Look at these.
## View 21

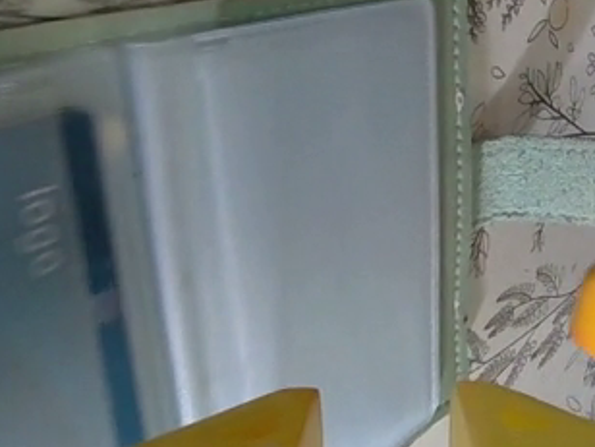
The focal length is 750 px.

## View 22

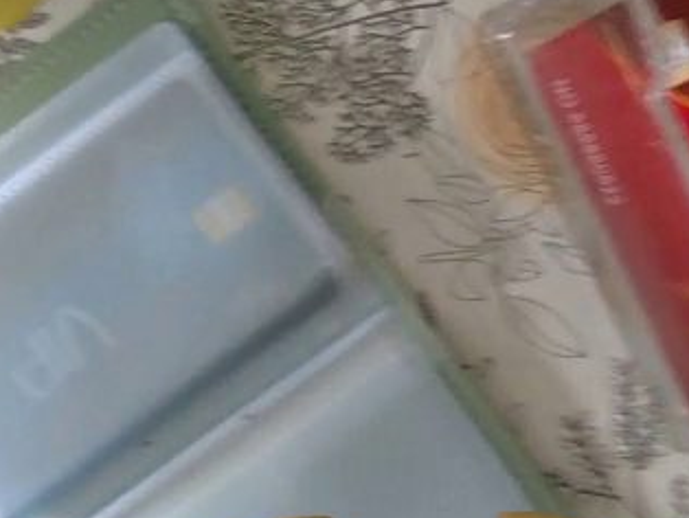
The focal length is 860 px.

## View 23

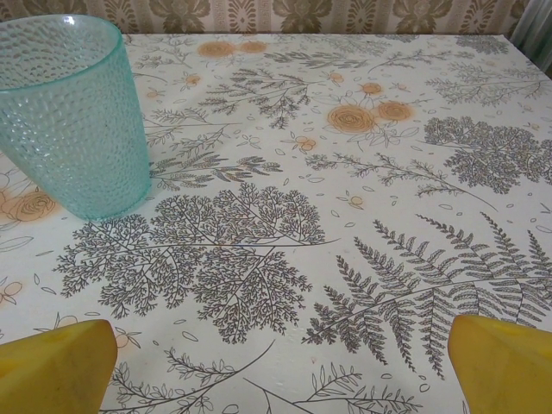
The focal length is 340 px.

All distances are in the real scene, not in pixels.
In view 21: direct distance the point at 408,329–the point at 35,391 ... 80 millimetres
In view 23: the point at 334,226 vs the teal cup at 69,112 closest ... The teal cup at 69,112
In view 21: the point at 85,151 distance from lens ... 101 millimetres
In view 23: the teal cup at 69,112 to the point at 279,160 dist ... 139 millimetres
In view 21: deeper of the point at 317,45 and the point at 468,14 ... The point at 468,14
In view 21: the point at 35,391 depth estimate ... 105 millimetres
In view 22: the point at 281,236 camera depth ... 173 millimetres
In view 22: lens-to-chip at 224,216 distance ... 173 millimetres
